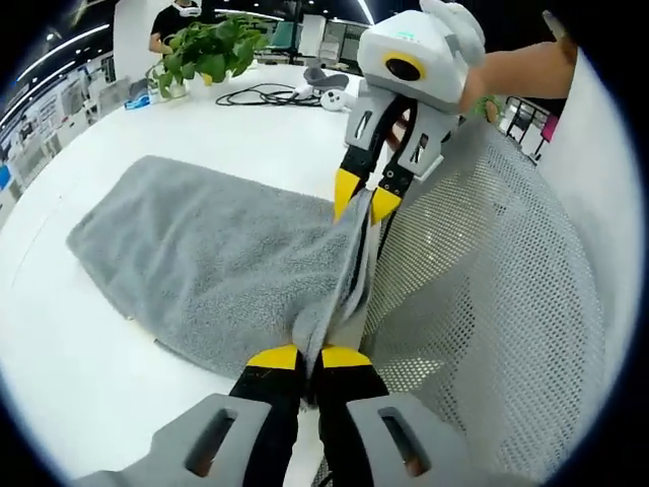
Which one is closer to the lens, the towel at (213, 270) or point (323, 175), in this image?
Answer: the towel at (213, 270)
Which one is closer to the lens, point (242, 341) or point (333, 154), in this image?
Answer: point (242, 341)
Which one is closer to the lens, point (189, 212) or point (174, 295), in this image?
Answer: point (174, 295)
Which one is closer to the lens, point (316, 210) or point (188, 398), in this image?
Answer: point (188, 398)
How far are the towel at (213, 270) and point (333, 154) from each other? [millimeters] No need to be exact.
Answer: around 265 mm
